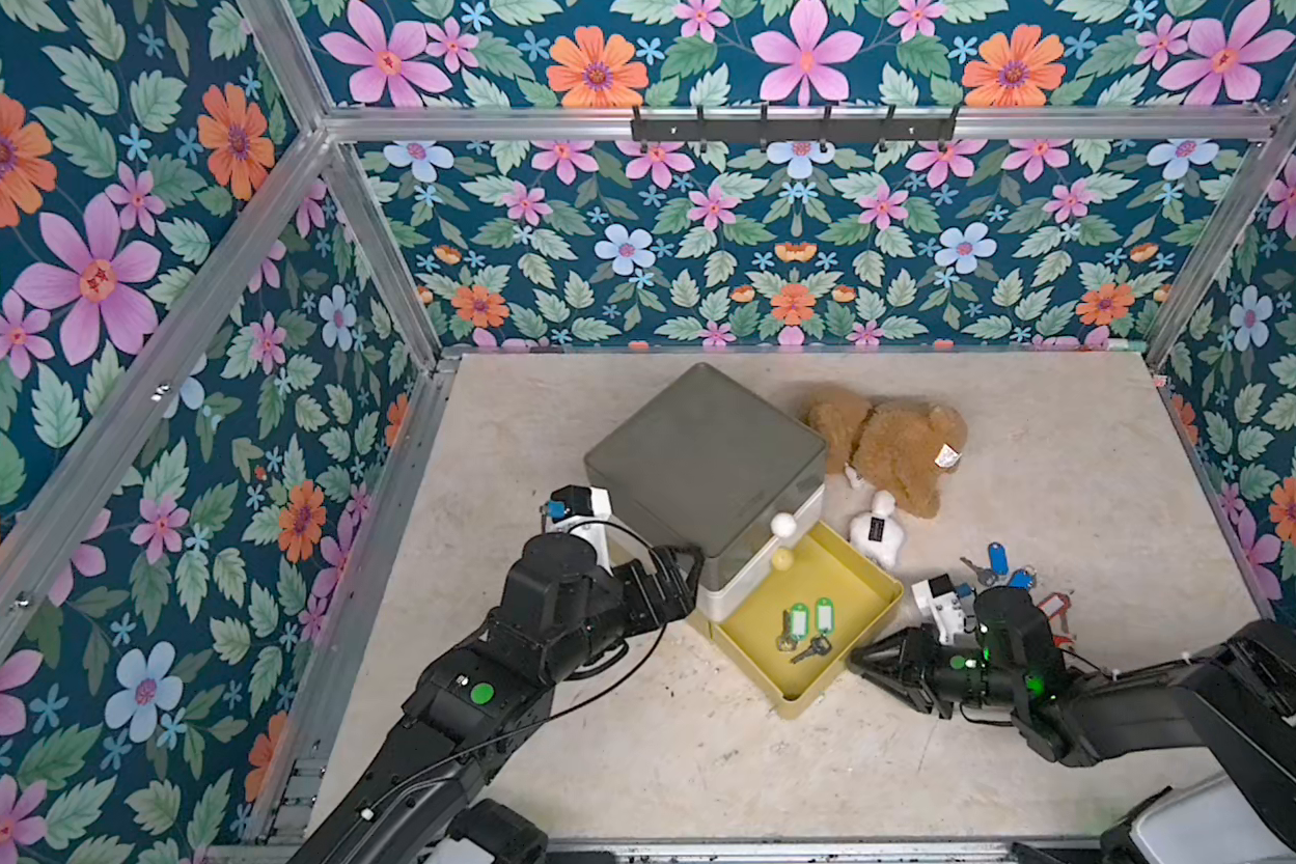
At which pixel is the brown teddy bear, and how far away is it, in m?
(899, 448), 0.970 m
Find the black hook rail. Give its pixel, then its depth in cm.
(702, 131), 94.0 cm
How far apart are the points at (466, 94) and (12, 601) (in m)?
0.685
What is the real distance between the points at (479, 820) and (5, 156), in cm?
65.3
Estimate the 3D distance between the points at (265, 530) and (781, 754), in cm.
64.9
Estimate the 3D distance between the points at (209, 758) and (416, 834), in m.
0.464
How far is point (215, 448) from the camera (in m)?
0.804
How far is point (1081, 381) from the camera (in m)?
1.204
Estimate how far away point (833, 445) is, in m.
0.993
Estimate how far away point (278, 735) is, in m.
0.903
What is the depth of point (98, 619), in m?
0.664
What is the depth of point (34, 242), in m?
0.601
